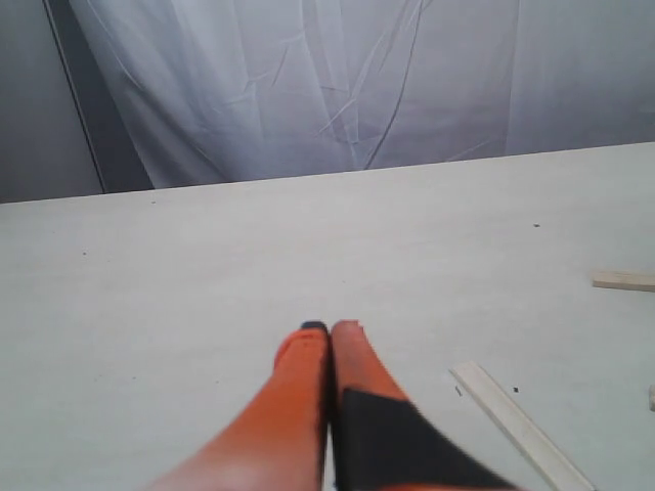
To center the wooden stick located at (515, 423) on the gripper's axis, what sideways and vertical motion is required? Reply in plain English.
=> In the tool frame, pointing the fingers straight at the wooden stick located at (515, 423) calls for a shift of 120 millimetres to the right and 165 millimetres down.
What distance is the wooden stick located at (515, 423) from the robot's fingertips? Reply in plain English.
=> Around 260 millimetres to the wooden stick located at (515, 423).
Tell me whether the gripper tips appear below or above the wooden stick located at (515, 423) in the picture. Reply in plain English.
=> The gripper tips appear above the wooden stick located at (515, 423) in the picture.
